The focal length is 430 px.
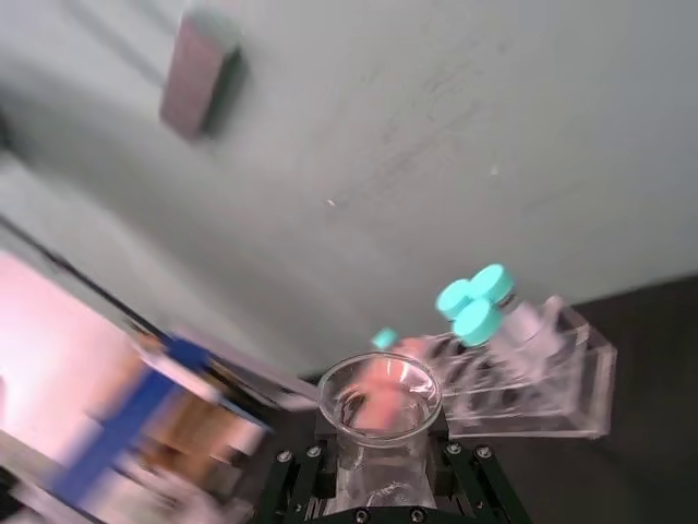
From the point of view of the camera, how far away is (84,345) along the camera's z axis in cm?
255.2

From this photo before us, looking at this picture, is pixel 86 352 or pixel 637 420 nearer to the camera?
pixel 637 420

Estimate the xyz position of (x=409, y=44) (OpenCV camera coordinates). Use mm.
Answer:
(84, -301, 589)

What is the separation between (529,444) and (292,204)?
72.5 cm

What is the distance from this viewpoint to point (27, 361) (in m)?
2.401

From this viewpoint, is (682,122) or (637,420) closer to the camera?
(637,420)

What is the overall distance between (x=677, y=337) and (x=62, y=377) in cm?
293.1

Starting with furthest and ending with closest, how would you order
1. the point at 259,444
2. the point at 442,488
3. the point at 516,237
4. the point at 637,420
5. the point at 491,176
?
the point at 259,444, the point at 516,237, the point at 491,176, the point at 637,420, the point at 442,488

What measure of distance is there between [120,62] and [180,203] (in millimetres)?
397

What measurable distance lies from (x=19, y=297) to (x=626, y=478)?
2.997 meters

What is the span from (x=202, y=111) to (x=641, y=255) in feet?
2.596

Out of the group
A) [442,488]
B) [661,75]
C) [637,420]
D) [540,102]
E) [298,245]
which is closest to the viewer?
[442,488]

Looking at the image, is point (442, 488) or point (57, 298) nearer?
point (442, 488)

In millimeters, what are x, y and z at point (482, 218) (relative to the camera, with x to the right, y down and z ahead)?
(235, -77, 750)

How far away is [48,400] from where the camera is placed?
240.4 centimetres

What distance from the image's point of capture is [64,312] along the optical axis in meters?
2.533

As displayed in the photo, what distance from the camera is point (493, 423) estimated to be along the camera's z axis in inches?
15.26

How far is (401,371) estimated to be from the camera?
0.156 meters

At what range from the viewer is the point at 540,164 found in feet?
2.063

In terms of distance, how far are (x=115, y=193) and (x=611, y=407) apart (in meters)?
1.385

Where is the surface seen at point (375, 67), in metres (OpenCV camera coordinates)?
(0.041, -0.290, 0.635)

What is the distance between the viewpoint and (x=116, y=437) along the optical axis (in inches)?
24.20

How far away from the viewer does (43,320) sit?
247.5 cm
